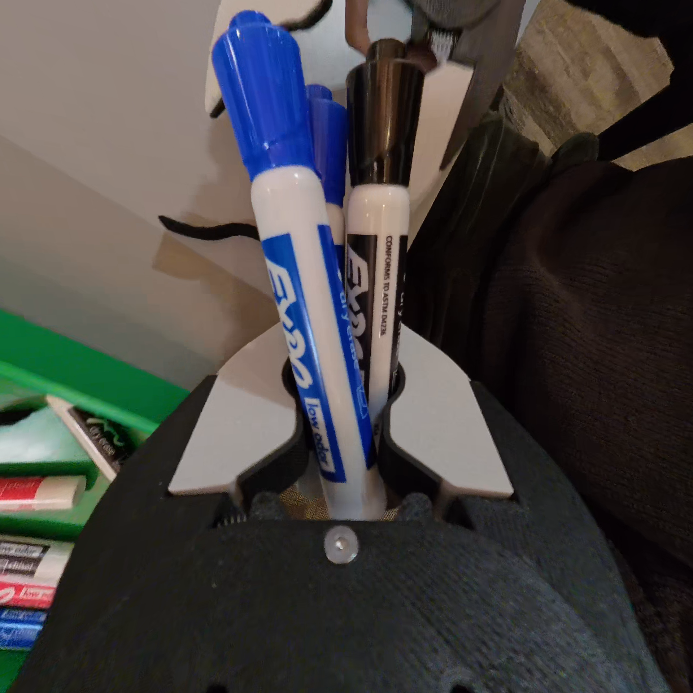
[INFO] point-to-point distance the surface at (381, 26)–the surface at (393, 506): 15.4in
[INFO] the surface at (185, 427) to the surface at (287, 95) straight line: 3.1in
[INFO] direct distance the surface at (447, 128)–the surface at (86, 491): 12.0in
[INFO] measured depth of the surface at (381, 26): 8.6in
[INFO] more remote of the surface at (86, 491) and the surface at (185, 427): the surface at (86, 491)
